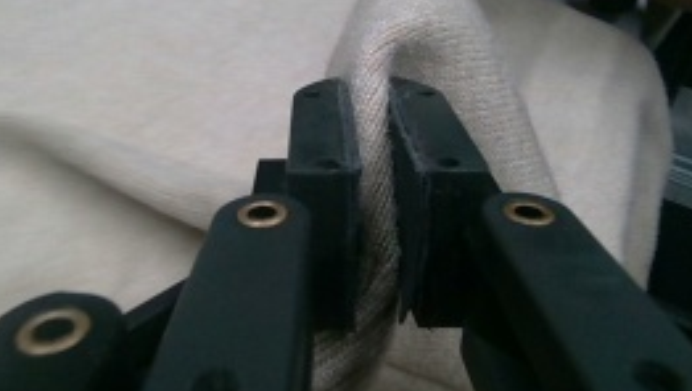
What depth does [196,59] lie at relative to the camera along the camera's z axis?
0.765ft

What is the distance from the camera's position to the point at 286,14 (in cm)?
26.0

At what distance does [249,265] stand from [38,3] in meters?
0.236

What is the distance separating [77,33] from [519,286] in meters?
0.230

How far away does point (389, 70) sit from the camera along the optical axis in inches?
4.93

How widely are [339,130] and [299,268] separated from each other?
1.37 inches

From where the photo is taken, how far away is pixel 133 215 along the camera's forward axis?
7.10 inches

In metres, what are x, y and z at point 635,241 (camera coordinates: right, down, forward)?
(0.101, 0.016, 0.204)

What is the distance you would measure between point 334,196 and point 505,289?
0.028 metres

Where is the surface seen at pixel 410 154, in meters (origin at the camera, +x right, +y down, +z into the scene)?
(0.010, -0.007, 0.092)

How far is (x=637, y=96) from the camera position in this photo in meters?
0.251

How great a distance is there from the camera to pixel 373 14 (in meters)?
0.135

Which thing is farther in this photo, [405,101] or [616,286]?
[405,101]

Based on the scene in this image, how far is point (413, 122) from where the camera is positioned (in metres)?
0.102

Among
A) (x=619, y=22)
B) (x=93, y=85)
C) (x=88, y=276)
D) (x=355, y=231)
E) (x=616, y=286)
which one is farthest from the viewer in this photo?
(x=619, y=22)

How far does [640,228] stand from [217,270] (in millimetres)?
185

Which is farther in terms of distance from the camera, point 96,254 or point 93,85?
point 93,85

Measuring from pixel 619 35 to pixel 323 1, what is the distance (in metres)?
0.145

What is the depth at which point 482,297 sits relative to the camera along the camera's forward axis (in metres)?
0.083

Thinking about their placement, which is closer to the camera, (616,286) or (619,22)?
(616,286)

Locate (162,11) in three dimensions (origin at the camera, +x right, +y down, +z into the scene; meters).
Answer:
(-0.083, -0.083, 0.252)

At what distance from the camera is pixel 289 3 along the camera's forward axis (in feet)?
0.873

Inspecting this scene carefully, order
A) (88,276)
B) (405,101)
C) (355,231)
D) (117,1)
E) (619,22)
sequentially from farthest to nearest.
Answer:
(619,22) > (117,1) > (88,276) > (405,101) > (355,231)
